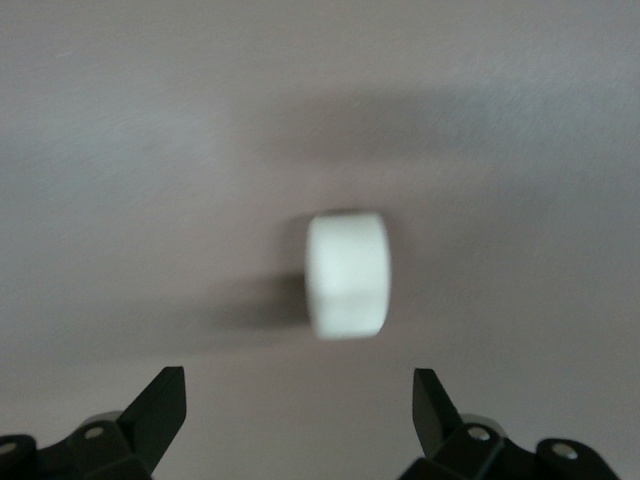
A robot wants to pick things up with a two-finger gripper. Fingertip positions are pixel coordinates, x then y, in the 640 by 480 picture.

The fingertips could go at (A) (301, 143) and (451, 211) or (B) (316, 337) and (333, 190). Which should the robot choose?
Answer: B

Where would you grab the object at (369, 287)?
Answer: [[286, 270], [396, 266]]

